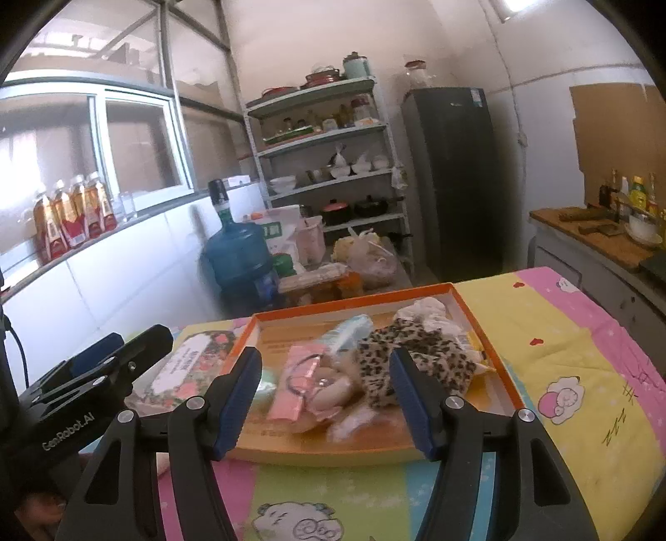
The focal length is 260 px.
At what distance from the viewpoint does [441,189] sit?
1.532 metres

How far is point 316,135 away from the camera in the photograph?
1.611 metres

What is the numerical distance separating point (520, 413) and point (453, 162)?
5.884ft

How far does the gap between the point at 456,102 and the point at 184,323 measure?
1.930 m

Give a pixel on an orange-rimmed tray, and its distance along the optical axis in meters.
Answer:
(499, 401), 0.174 meters

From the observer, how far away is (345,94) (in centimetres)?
165.0

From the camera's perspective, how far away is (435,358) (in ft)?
0.576

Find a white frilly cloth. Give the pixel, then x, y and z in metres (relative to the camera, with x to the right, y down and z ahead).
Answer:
(425, 310), at (0.117, 0.031, 0.293)

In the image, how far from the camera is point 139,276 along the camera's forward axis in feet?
2.013

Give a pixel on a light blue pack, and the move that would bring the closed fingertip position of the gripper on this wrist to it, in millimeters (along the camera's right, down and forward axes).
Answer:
[349,328], offset (23, 11, 150)

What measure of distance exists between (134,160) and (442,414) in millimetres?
1134

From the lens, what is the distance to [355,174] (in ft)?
5.724

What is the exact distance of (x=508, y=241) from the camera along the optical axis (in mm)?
1724

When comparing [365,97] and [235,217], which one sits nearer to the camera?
[235,217]

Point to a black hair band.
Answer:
[297,386]

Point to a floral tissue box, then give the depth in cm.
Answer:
[184,374], 24.0 cm

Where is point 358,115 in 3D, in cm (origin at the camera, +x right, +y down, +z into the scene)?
(24.7, -135.6, 171.6)

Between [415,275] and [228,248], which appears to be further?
[415,275]

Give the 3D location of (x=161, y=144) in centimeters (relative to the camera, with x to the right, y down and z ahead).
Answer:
(-75.7, -63.9, 85.7)

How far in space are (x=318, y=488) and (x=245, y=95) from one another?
2.546 meters

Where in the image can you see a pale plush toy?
[333,391]

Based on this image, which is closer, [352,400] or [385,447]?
[385,447]

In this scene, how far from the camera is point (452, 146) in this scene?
1375mm
